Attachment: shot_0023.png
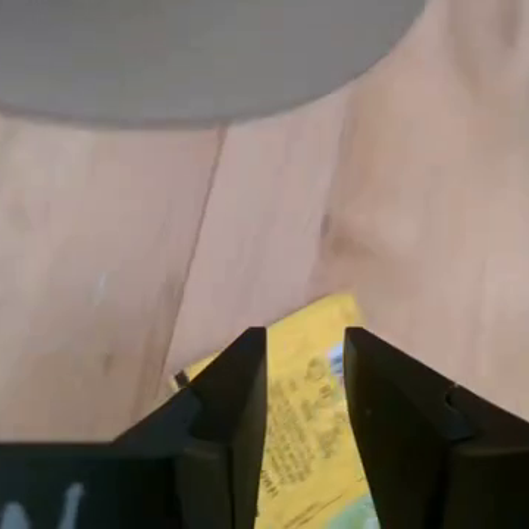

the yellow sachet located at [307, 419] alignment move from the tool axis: right by 0.2 inches and down by 2.0 inches
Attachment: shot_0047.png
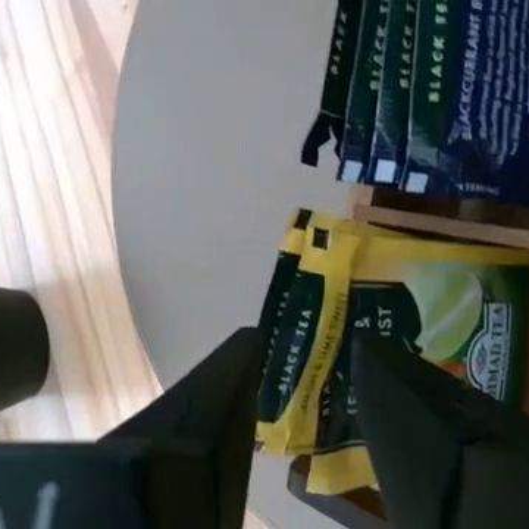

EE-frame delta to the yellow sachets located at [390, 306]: right by 0.9 inches, up by 0.2 inches and forward by 0.6 inches
